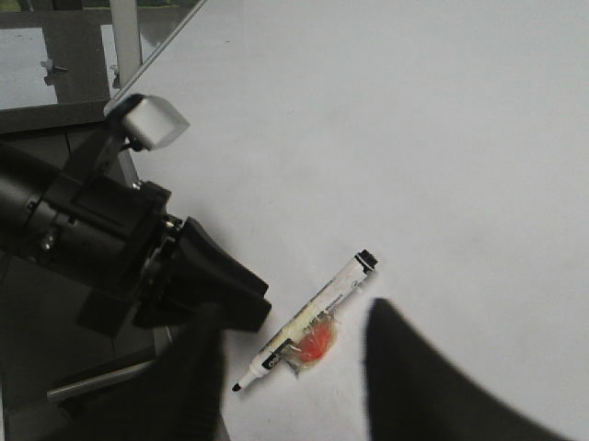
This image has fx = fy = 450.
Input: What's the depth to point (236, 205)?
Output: roughly 440 mm
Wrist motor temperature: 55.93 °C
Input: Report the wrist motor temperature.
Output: 55.93 °C
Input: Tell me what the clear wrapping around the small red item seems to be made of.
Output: Clear plastic
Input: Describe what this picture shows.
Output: A black robotic gripper is near a white marker and a small red item in clear wrapping on a white surface, with blurry dark gripper fingers in the foreground.
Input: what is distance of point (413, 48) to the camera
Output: roughly 383 mm
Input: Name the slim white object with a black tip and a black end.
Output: A marker
